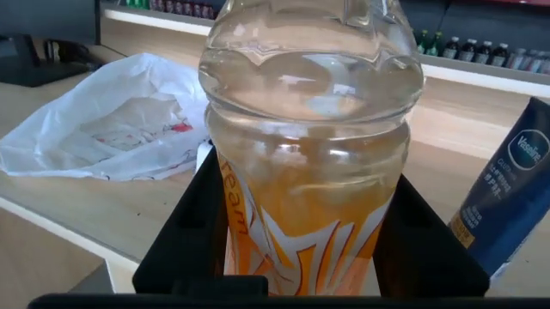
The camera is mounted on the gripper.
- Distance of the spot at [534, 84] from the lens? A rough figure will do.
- About 423 mm
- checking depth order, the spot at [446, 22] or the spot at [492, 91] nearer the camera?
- The spot at [492, 91]
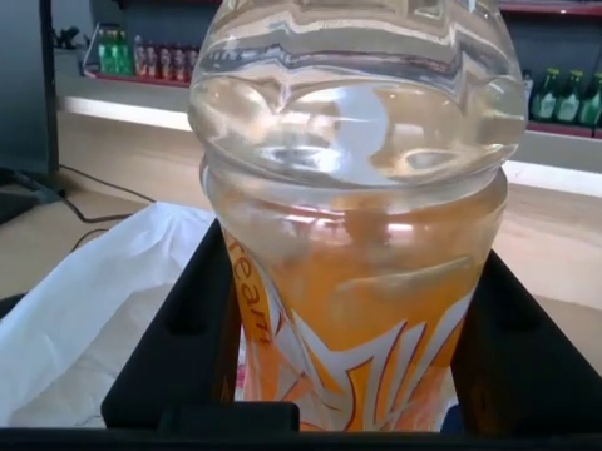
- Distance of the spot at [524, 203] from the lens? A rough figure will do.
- About 439 mm
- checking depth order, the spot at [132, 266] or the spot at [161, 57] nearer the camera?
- The spot at [132, 266]
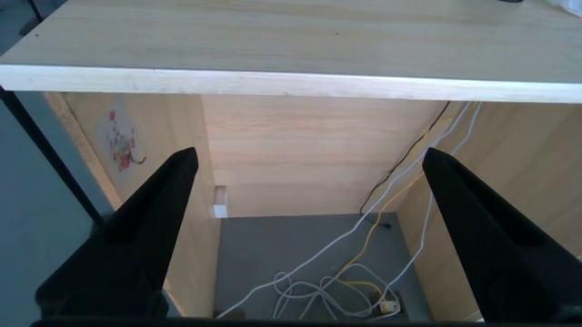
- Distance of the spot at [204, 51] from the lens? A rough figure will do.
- About 227 mm
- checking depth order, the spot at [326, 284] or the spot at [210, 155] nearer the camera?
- The spot at [210, 155]
